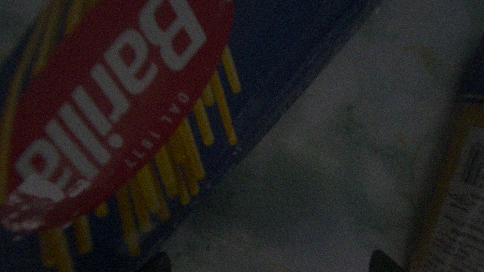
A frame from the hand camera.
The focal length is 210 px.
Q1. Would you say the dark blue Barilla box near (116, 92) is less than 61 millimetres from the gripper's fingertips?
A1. no

